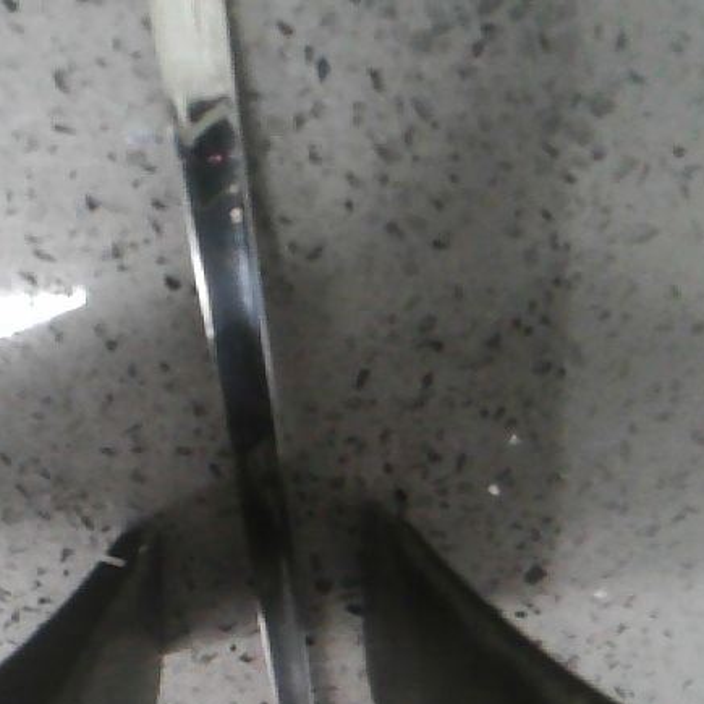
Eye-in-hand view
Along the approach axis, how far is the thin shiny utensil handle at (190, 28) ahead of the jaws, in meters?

Close to 0.009 m.

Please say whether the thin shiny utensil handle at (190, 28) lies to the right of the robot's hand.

Nope

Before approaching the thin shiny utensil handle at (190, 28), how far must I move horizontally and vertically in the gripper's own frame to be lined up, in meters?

Go 0.011 m left and 0.076 m up.

